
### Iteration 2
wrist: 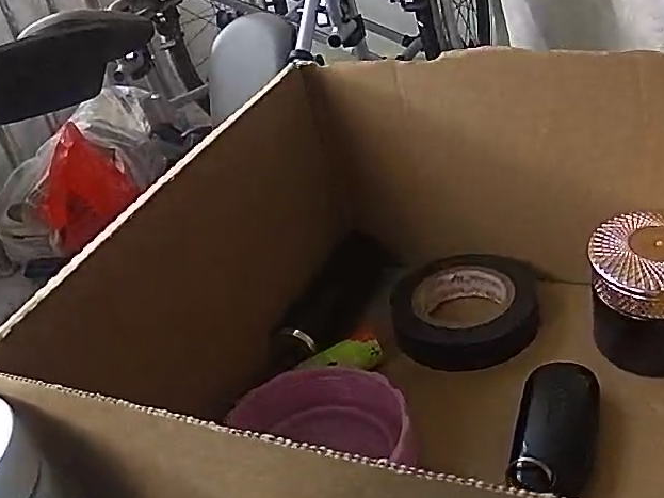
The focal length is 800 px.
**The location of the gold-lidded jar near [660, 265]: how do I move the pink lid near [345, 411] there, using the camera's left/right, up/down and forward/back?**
Right by 12.0 cm / up by 5.6 cm / back by 4.0 cm

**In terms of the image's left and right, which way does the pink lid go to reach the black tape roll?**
Right


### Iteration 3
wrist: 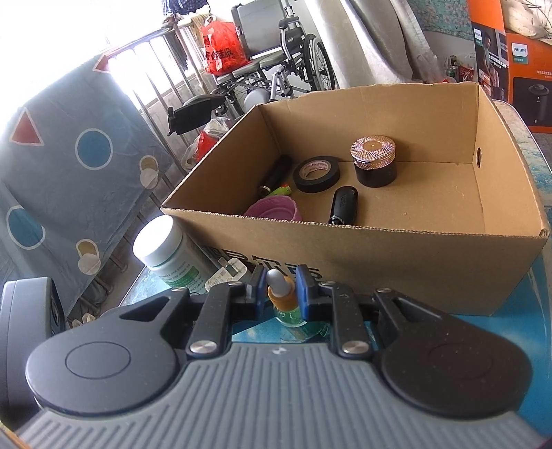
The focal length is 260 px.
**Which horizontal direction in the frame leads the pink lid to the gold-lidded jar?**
Right

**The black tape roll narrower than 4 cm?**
No

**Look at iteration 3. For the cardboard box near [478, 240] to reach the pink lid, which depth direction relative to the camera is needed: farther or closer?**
Farther

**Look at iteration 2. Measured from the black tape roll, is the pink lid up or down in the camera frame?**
Down

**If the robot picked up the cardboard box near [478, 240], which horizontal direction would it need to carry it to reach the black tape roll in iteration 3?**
Left

